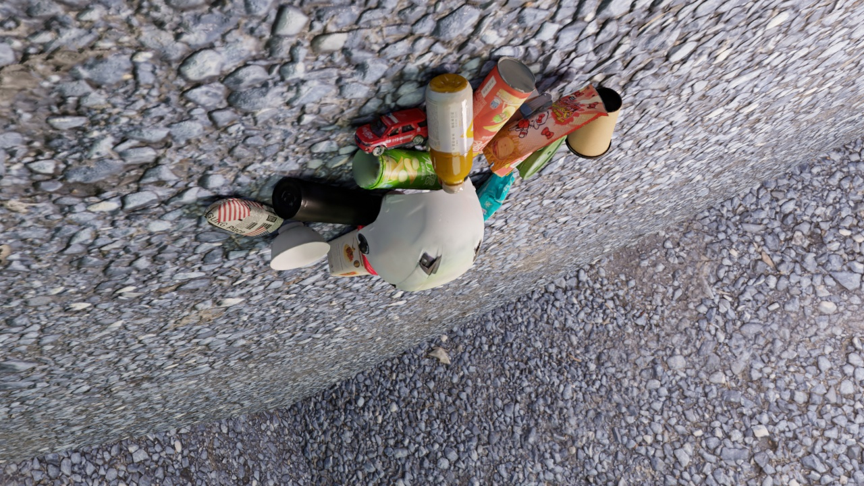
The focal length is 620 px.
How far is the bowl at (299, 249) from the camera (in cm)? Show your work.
Edge pixels: (271, 246), (330, 246)
True size across the view ~ 11.3 cm
Size in pixels = 330 - 271 = 59 px
Distance = focal length * true size / size in pixels = 620 * 11.3 / 59 = 118.7 cm
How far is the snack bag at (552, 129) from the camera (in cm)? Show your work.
Edge pixels: (487, 161), (600, 95)
True size across the view ~ 21.9 cm
Size in pixels = sqrt((600 - 487)**2 + (161 - 95)**2) = 131 px
Distance = focal length * true size / size in pixels = 620 * 21.9 / 131 = 103.6 cm
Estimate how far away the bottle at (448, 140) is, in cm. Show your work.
Edge pixels: (449, 73), (448, 192)
True size across the view ~ 18.0 cm
Size in pixels = sqrt((449 - 448)**2 + (192 - 73)**2) = 119 px
Distance = focal length * true size / size in pixels = 620 * 18.0 / 119 = 93.8 cm
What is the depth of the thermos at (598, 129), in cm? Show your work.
Edge pixels: (617, 92), (578, 156)
True size across the view ~ 14.4 cm
Size in pixels = sqrt((617 - 578)**2 + (156 - 92)**2) = 75 px
Distance = focal length * true size / size in pixels = 620 * 14.4 / 75 = 119.0 cm
